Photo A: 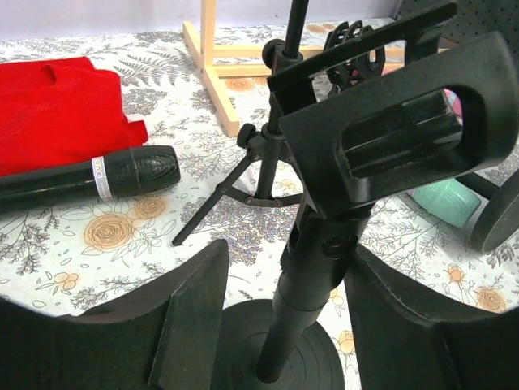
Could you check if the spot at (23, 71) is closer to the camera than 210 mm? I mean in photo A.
No.
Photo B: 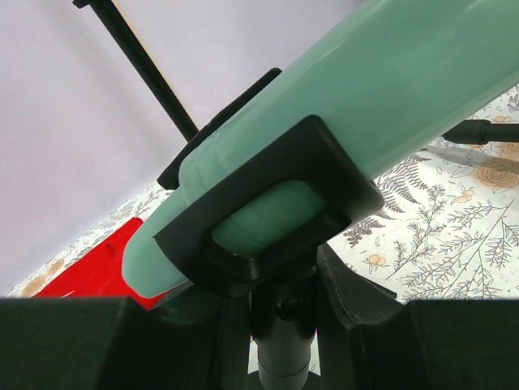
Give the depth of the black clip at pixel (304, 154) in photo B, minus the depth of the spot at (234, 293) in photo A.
-218 mm.
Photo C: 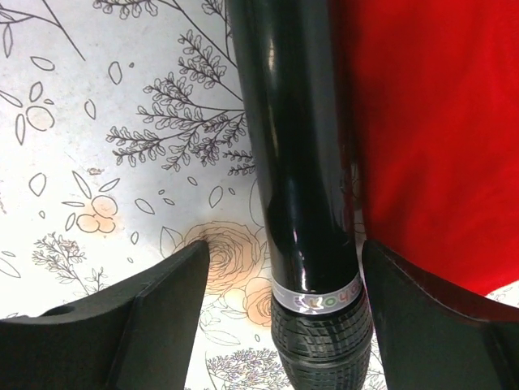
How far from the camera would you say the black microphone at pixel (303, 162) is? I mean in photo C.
104 mm.
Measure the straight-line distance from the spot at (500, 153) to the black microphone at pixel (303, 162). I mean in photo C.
83 mm.
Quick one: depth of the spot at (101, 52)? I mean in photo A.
515 mm.
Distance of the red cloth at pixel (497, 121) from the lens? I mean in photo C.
122 mm.
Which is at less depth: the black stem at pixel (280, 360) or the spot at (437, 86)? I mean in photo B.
The spot at (437, 86).
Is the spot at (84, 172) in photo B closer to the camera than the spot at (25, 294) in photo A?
No.
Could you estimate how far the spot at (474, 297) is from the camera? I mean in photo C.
79 mm.
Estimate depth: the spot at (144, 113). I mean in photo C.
127 mm.
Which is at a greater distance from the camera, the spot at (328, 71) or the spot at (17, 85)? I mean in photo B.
The spot at (17, 85).
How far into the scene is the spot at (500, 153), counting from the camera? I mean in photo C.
126 mm.
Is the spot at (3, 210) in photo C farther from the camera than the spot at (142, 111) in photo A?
No.
